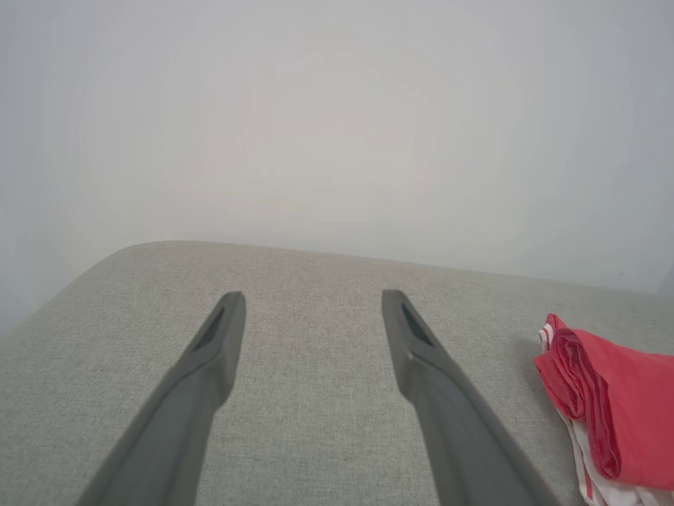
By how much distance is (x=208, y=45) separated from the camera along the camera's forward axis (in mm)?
502

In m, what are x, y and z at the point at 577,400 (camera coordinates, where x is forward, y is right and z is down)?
(0.245, 0.165, 0.102)

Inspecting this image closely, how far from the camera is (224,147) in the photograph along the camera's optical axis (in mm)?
584

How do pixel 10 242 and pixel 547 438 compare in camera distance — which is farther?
pixel 10 242

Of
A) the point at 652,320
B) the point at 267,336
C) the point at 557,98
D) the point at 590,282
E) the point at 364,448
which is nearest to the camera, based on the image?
the point at 364,448

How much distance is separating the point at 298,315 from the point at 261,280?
79 mm

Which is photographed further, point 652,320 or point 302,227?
point 302,227

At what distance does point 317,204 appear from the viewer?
0.633m

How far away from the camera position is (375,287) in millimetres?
400

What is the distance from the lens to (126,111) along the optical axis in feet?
1.809

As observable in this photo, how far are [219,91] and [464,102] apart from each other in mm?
395

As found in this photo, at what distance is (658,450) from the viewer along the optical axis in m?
0.208

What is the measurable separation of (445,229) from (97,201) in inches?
26.15

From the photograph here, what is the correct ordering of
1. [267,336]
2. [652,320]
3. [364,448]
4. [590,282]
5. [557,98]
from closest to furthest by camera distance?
[364,448] → [267,336] → [652,320] → [557,98] → [590,282]

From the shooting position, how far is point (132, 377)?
0.252 meters

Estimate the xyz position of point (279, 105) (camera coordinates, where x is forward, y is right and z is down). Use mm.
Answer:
(552, -95, -241)

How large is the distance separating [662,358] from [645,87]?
500mm

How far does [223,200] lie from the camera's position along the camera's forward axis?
629 millimetres

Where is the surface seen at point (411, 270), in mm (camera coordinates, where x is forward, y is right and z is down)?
(453, 94, 23)

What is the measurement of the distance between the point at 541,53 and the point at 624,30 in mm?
120

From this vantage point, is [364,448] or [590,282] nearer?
[364,448]

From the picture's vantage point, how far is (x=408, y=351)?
0.263 ft

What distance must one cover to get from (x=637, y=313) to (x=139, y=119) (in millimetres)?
769
